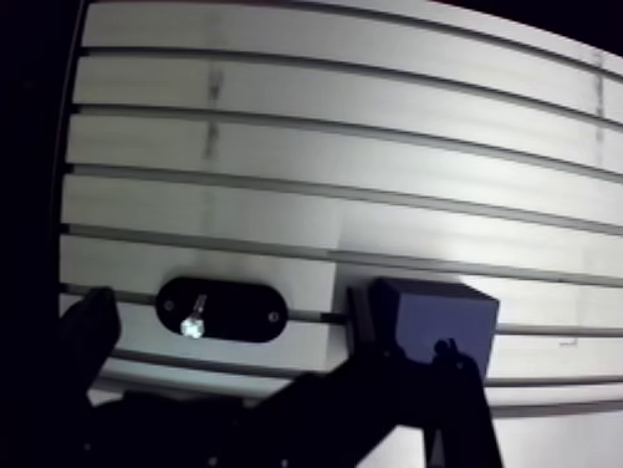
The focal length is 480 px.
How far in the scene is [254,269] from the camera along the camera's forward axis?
0.370 meters

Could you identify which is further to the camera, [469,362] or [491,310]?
[491,310]

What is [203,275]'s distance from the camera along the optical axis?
14.47 inches

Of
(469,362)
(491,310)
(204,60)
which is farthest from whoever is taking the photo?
(204,60)

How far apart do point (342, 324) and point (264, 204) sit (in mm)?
113

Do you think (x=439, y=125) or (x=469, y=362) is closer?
(x=469, y=362)

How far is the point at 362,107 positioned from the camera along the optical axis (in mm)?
366

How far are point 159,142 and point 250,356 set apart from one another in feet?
0.607

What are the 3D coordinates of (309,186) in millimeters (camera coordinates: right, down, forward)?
(-2, -37, 373)

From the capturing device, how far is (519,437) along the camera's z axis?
0.385 metres

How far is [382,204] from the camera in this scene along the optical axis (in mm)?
372

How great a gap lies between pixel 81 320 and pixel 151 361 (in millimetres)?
250

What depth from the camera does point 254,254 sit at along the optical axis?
0.370m

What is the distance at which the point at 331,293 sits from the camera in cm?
37.4

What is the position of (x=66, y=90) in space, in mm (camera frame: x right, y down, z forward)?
(-205, -122, 349)

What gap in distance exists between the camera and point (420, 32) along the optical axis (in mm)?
365

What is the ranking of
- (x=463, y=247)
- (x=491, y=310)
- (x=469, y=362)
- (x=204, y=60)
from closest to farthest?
(x=469, y=362) → (x=491, y=310) → (x=204, y=60) → (x=463, y=247)

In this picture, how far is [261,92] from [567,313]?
0.331 metres

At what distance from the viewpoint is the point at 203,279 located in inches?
14.20

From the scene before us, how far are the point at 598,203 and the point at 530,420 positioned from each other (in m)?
0.211

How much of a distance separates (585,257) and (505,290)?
9.0 centimetres

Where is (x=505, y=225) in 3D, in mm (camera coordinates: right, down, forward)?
(164, -7, 380)

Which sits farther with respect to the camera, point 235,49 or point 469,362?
point 235,49
